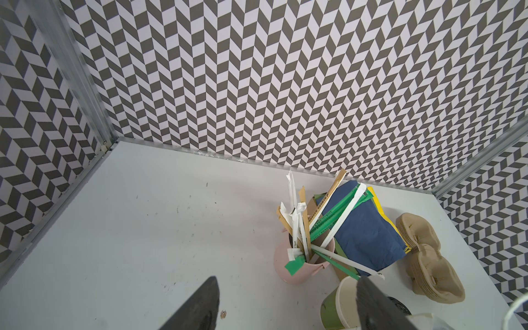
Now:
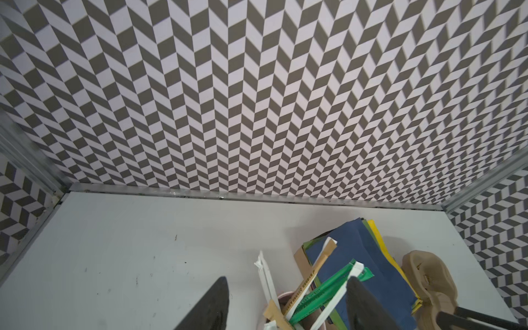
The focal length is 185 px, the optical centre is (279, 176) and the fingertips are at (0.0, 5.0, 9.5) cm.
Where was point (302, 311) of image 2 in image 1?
[315, 231]
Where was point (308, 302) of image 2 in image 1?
[321, 224]
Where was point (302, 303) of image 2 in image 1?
[315, 225]
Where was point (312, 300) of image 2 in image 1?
[324, 222]
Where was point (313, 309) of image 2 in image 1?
[325, 228]
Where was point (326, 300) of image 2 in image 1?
[336, 219]
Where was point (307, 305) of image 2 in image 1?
[319, 226]
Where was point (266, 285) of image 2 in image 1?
[292, 196]
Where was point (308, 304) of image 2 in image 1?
[321, 225]
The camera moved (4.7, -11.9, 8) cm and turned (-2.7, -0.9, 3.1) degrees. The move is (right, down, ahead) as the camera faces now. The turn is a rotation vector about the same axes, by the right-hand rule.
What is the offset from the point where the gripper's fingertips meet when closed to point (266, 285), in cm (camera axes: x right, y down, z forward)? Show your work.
In image 1: (292, 196)
Lens distortion: small
With the camera's turn undone = (292, 196) rotated by (2.7, 0.9, -3.1) degrees = (296, 186)
Shift in y = 186 - 285 = -99 px
Pixels from centre = 186 - 176 = 10 px
Depth = (focal length * move down - pixels from centre * move ahead) / shift = (185 * (-11.9) - 10 * 8) / (-99) = (-2201.5 - 80) / (-99) = -2281.5 / (-99) = 23.0 cm
Right of the camera: about -1.8 cm
Down from the camera: about 12.6 cm
Offset = (right, down, depth) - fingertips = (-1.8, 12.6, 23.0) - (0.0, 5.0, 9.5) = (-1.8, 7.6, 13.5) cm
Would closing now pinch that exact spot? no
